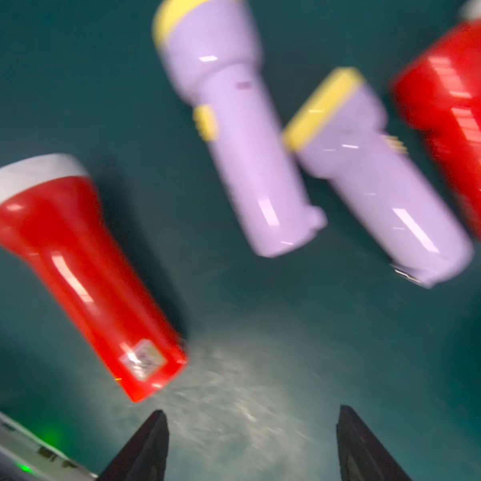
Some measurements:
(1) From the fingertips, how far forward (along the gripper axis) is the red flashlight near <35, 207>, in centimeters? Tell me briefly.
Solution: 5.4 cm from the fingertips.
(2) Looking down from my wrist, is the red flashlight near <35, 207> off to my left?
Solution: yep
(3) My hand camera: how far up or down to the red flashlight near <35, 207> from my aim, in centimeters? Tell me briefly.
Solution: 5.1 cm up.
